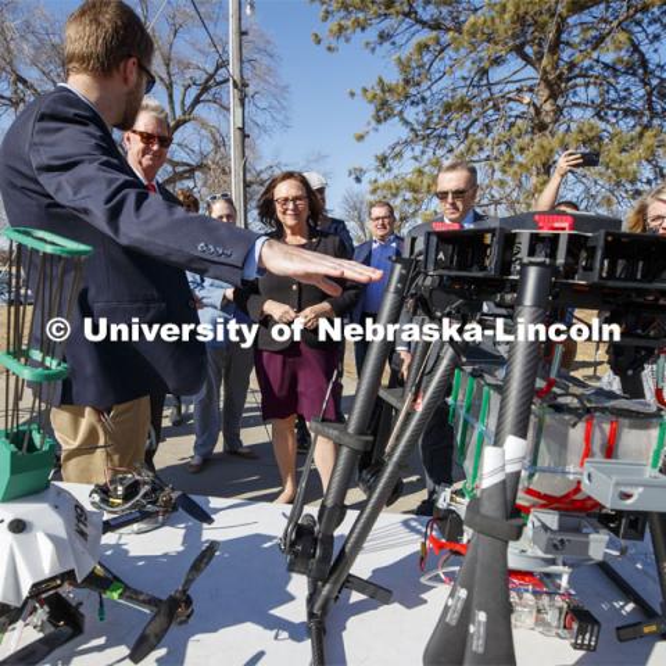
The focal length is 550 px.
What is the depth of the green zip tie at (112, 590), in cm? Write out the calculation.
Opposite edges: (118, 581), (110, 599)
Real size ≈ 3.6 cm
Size in the image = √((118 - 110)² + (599 - 581)²) = 20 px
Depth = focal length · real size / size in the image = 550 · 3.6 / 20 = 99.0 cm
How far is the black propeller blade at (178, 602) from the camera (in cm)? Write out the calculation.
Opposite edges: (218, 547), (129, 659)
Real size ≈ 26.4 cm
Size in the image = √((218 - 129)² + (659 - 547)²) = 143 px
Depth = focal length · real size / size in the image = 550 · 26.4 / 143 = 101.5 cm
